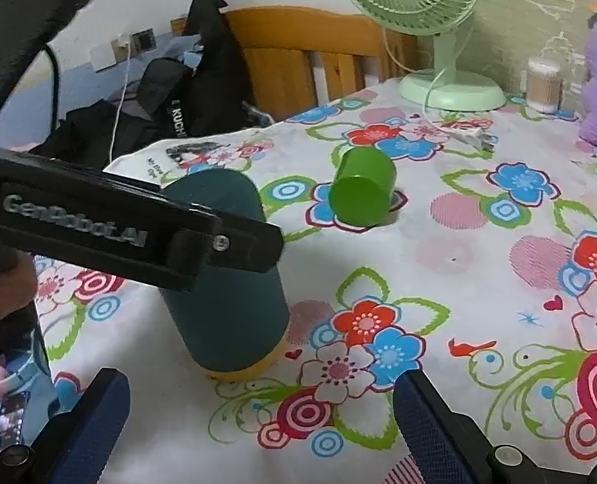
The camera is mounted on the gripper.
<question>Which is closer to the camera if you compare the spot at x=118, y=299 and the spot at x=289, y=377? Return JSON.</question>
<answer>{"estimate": "spot at x=289, y=377"}</answer>
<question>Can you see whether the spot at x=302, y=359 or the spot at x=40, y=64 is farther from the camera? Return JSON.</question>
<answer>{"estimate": "spot at x=40, y=64"}</answer>
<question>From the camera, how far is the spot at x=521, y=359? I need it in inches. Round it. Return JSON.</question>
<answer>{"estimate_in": 8}</answer>
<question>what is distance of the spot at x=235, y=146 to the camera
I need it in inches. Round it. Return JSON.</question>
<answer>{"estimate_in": 19}</answer>
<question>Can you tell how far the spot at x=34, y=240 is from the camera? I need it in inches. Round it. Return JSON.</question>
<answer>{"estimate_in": 3}</answer>
